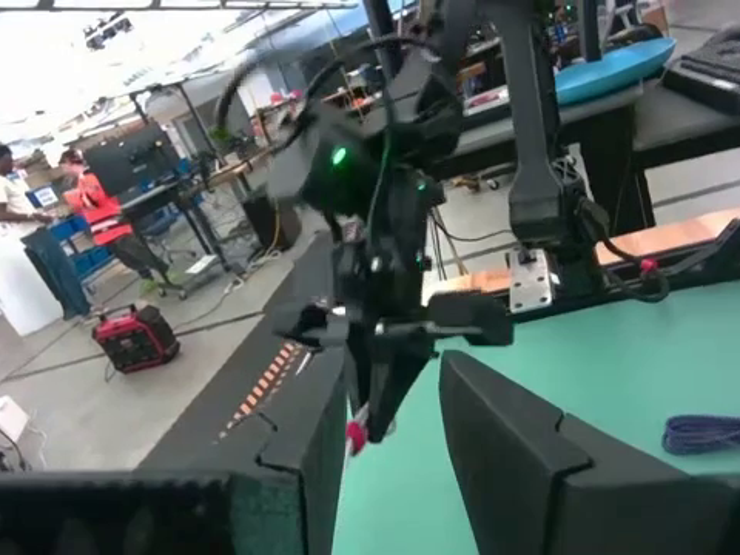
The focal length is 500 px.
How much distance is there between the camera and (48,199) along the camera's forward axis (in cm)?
478.7

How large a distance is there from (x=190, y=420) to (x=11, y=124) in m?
4.159

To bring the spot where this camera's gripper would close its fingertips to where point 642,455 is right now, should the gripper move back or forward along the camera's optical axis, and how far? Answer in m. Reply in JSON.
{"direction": "back", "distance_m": 0.046}

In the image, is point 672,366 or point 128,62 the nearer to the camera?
point 672,366

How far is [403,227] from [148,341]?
126.39 inches

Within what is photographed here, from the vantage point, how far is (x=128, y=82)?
16.546 feet

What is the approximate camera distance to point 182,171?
4.368m

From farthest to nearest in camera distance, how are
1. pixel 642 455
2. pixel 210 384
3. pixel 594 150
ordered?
pixel 210 384, pixel 594 150, pixel 642 455

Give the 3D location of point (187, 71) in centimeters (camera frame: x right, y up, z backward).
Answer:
(-192.0, 216.0, -515.3)

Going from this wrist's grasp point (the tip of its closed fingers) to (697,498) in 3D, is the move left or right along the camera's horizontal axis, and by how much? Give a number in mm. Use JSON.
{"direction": "right", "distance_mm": 20}

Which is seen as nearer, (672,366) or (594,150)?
(672,366)

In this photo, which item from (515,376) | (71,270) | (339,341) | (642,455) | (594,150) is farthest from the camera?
(71,270)

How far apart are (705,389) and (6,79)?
603.6 cm

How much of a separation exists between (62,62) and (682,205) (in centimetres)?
543.5

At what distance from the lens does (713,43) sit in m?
1.079

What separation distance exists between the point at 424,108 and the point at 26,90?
576.3 centimetres

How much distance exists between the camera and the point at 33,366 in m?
4.308

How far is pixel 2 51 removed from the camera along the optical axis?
457.4cm

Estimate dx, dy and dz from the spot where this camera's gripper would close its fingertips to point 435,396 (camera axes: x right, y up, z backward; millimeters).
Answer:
(68, -114, -455)

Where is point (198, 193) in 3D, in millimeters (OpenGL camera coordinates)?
(-1539, 751, -4401)

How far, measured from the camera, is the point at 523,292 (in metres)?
0.652

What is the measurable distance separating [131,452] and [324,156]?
2563 millimetres

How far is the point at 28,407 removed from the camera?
3.521 meters

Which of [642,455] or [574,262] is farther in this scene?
[574,262]

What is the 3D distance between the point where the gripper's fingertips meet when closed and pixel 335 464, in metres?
0.033

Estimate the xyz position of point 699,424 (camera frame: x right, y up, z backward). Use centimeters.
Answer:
(25.5, -11.4, -39.4)

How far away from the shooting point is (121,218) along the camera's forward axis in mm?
3895
